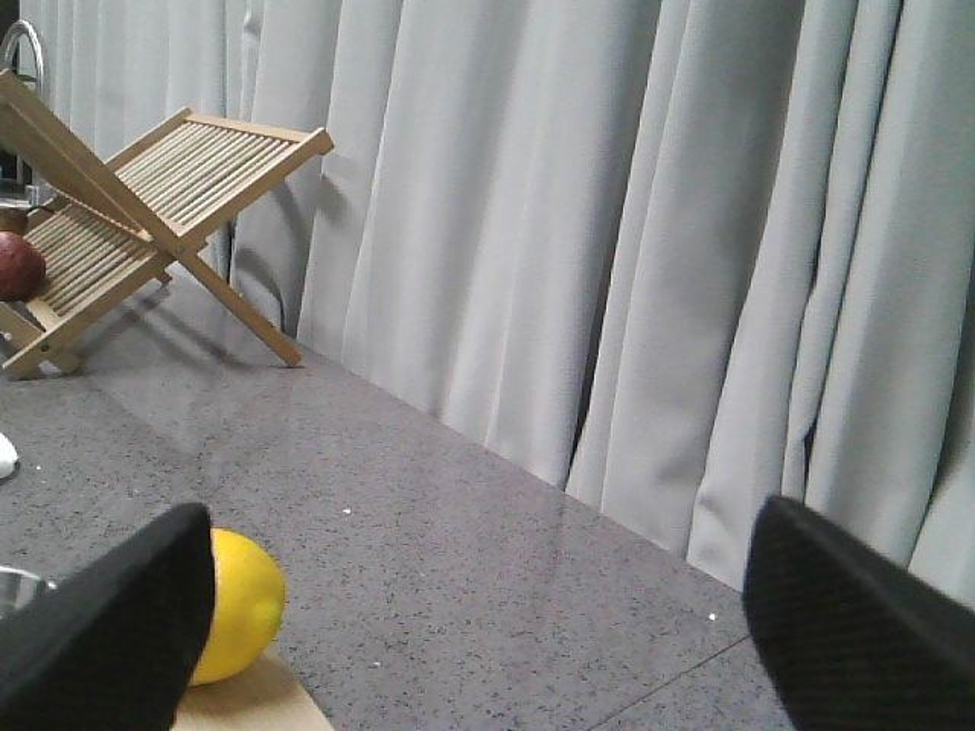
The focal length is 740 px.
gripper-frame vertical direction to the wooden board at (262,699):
Down.
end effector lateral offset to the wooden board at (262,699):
Left 10.0 cm.
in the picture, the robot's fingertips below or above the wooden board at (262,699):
Above.
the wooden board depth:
33.2 cm.
